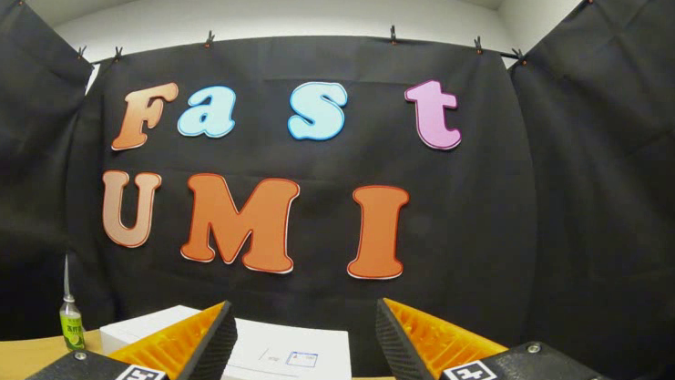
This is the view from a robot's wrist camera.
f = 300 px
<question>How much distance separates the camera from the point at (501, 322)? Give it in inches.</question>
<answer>About 27.1 inches.</answer>
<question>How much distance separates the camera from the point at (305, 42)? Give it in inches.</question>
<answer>About 38.0 inches.</answer>
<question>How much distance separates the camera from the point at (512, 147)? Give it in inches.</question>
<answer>About 32.7 inches.</answer>
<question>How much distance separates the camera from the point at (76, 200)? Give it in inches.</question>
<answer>About 30.2 inches.</answer>
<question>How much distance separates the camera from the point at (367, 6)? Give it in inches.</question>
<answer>About 70.9 inches.</answer>
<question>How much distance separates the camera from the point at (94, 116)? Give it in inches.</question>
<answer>About 33.8 inches.</answer>
